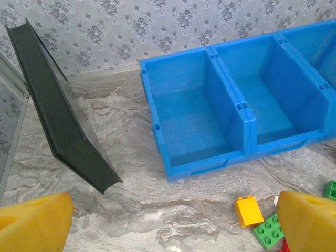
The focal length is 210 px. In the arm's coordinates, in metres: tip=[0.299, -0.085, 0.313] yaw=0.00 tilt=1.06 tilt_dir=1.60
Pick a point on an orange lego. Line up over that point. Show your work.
Orange lego: at (248, 210)
Going straight down, the gripper lands at: (183, 251)
Error right in the picture ≈ 0.108 m
Error up in the picture ≈ 0.055 m
Picture right, in the arm's axes = (cos(yaw), sin(yaw)) = (cos(0.00), sin(0.00)) = (1.000, 0.000)
Picture up, in the arm's axes = (-sin(yaw), cos(yaw)) = (0.000, 1.000)
Move = error right × picture right + error up × picture up = 0.108 × (1.000, 0.000) + 0.055 × (0.000, 1.000) = (0.108, 0.055) m
Target = tip + move = (0.299, -0.085) + (0.108, 0.055) = (0.407, -0.030) m
Length of the move = √(0.108² + 0.055²) = 0.121 m
Already lined up (within 0.02 m)? 0.121 ≥ 0.02, so no
